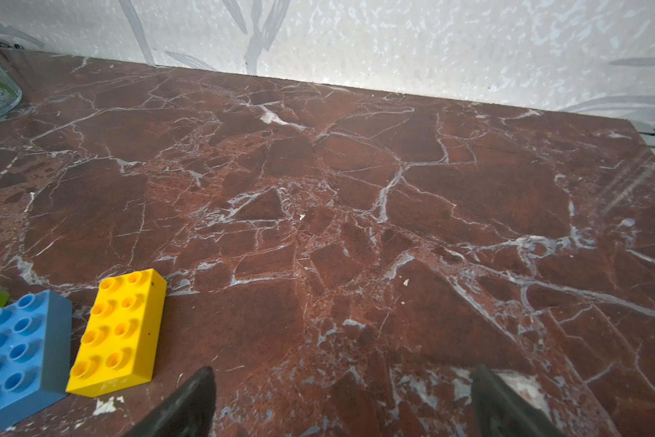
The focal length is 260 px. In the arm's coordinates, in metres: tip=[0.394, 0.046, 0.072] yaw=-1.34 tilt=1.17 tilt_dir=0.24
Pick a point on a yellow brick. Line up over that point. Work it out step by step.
Yellow brick: pixel (115, 360)
Spot straight below the gripper: (344, 408)
Offset right in the image ≈ -0.129 m
Offset up in the image ≈ 0.017 m
Image right, in the arm's axes = (cos(yaw), sin(yaw)) = (cos(-1.34), sin(-1.34)) = (0.229, -0.973)
Image up, in the arm's axes = (-sin(yaw), cos(yaw)) = (0.973, 0.229)
Move = offset right × image right + offset up × image up = -0.129 × (0.229, -0.973) + 0.017 × (0.973, 0.229) = (-0.013, 0.129) m
New position = tip + move = (0.394, 0.046) + (-0.013, 0.129) = (0.381, 0.175) m
Length of the move = √((-0.013)² + 0.129²) = 0.130 m
Lined up before the move (within 0.02 m)? 0.130 ≥ 0.02, so no
